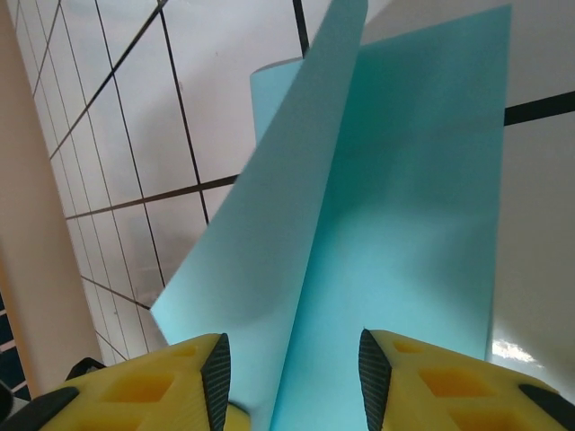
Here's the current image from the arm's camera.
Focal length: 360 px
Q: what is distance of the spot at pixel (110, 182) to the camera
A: approximately 339 millimeters
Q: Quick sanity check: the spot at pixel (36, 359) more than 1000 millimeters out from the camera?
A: nope
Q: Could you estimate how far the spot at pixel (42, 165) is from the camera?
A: approximately 598 millimeters
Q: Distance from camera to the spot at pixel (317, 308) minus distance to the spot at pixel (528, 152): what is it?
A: approximately 68 millimeters
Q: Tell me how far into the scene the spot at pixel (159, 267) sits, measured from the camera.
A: approximately 286 millimeters
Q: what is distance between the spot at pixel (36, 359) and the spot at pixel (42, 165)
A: approximately 328 millimeters
